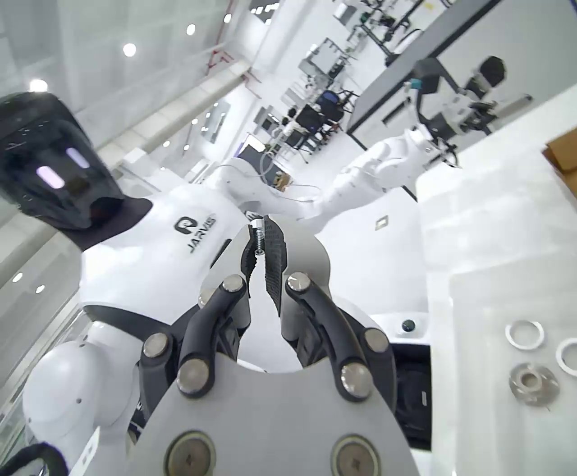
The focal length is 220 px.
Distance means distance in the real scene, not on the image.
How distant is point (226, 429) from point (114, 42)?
577.7 centimetres

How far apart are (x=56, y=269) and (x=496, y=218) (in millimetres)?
7027

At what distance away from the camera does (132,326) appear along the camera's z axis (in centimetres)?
30.6

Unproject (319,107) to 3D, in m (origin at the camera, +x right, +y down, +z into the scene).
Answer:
(0.660, -1.925, 3.360)

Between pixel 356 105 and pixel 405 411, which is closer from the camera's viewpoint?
pixel 405 411

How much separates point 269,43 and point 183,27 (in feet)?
7.91

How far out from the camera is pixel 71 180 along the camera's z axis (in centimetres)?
33.6

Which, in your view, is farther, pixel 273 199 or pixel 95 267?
pixel 273 199

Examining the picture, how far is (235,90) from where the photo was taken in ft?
21.43

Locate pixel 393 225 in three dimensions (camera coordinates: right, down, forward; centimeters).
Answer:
(86.0, -2.5, 157.8)

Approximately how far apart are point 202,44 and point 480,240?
300.90 inches

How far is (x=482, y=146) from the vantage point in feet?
1.77

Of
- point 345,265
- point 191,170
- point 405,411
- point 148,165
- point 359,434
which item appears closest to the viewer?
point 359,434

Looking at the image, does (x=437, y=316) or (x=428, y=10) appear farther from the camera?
(x=428, y=10)

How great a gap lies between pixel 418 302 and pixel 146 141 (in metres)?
5.91

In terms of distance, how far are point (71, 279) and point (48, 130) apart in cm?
643.1

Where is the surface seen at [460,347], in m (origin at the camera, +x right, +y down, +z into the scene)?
(0.265, 0.171, 0.290)

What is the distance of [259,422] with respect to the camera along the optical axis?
49mm

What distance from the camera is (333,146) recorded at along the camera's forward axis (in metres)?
3.76

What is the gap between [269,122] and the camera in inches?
241.63

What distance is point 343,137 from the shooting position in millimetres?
3591

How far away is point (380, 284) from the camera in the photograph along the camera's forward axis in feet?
4.56

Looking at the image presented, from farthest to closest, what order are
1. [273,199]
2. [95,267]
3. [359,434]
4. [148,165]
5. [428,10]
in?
1. [148,165]
2. [428,10]
3. [273,199]
4. [95,267]
5. [359,434]
